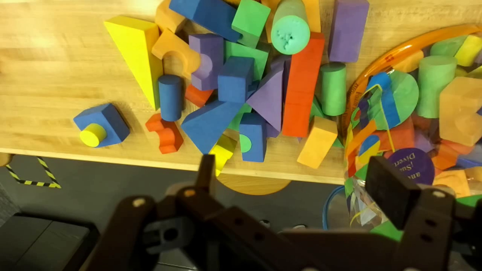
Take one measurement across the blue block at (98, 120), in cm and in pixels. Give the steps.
Physical size ≈ 8.3 cm
Endpoints: (90, 108), (114, 144)
Size in pixels = √((114 − 90)² + (144 − 108)²) = 43 px
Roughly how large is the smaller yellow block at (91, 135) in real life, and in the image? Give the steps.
Physical size ≈ 4.9 cm
Endpoints: (84, 143), (101, 126)
Size in pixels = √((101 − 84)² + (143 − 126)²) = 24 px
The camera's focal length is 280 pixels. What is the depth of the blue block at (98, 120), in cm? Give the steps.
Distance = focal length × physical size ÷ size in pixels = 280 × 8.3 ÷ 43 = 54.0 cm
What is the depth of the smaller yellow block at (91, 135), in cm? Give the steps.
Distance = focal length × physical size ÷ size in pixels = 280 × 4.9 ÷ 24 = 57.2 cm
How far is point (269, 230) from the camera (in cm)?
8.6
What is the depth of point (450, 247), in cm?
8.1
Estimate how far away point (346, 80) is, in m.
0.431
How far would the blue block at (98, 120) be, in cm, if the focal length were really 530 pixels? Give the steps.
Distance = focal length × physical size ÷ size in pixels = 530 × 8.3 ÷ 43 = 102.3 cm
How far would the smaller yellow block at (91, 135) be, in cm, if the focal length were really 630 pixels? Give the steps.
Distance = focal length × physical size ÷ size in pixels = 630 × 4.9 ÷ 24 = 128.6 cm
